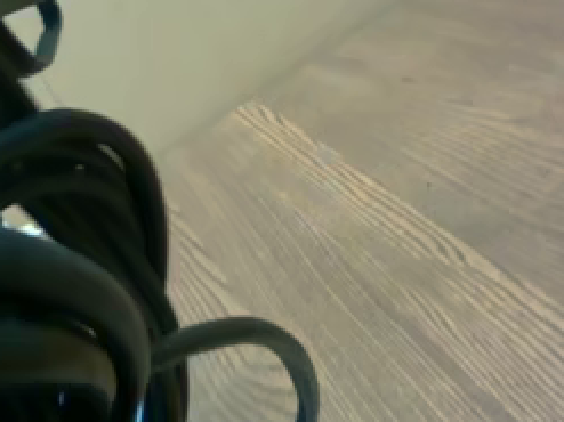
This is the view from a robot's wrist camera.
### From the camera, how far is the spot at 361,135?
78.6 cm

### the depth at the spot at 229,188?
81.5 cm

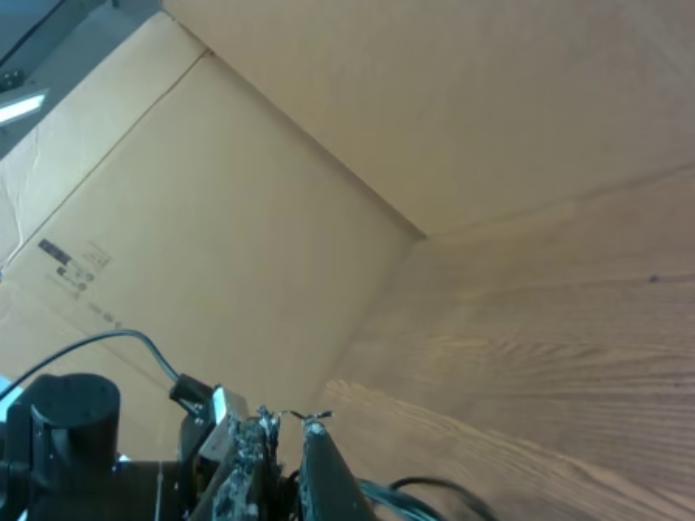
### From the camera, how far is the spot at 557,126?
69.3 cm

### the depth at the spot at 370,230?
123.2 cm

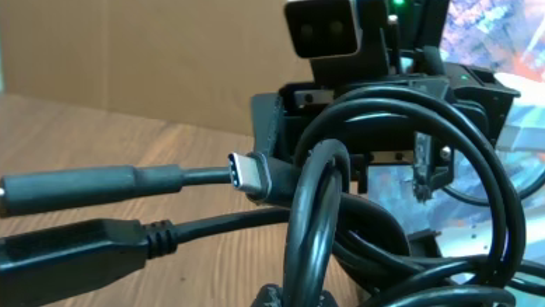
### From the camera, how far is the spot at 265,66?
92.9 cm

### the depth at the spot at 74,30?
91.8 cm

